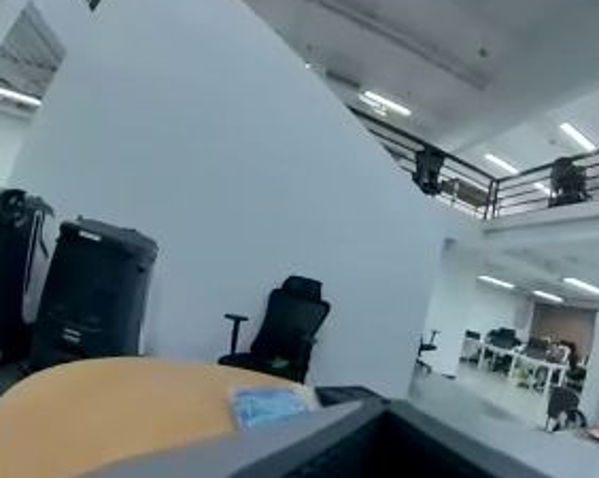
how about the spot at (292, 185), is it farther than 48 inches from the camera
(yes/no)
Yes.

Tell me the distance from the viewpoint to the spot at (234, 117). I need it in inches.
99.8 inches.

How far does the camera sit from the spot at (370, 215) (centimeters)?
275.4 centimeters.

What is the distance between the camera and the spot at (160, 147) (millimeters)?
2404 millimeters.

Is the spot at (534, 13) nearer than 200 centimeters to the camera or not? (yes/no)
No.

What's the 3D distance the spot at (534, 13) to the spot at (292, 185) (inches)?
180.1 inches.

